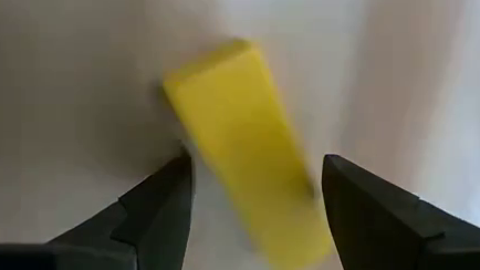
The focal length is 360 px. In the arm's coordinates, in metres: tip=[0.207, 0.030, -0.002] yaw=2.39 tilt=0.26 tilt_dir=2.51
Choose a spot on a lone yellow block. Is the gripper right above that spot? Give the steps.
Lone yellow block: pixel (247, 166)
Where the gripper would land: (254, 171)
Error right in the picture ≈ -0.005 m
Error up in the picture ≈ 0.007 m
Picture right, in the arm's axes = (cos(yaw), sin(yaw)) = (cos(2.39), sin(2.39)) = (-0.731, 0.683)
Picture up, in the arm's axes = (-sin(yaw), cos(yaw)) = (-0.683, -0.731)
Move = error right × picture right + error up × picture up = -0.005 × (-0.731, 0.683) + 0.007 × (-0.683, -0.731) = (-0.001, -0.009) m
New position = tip + move = (0.207, 0.030) + (-0.001, -0.009) = (0.206, 0.021) m
Distance to move = √((-0.001)² + (-0.009)²) = 0.009 m
Lined up (within 0.02 m)? 0.009 < 0.02, so yes
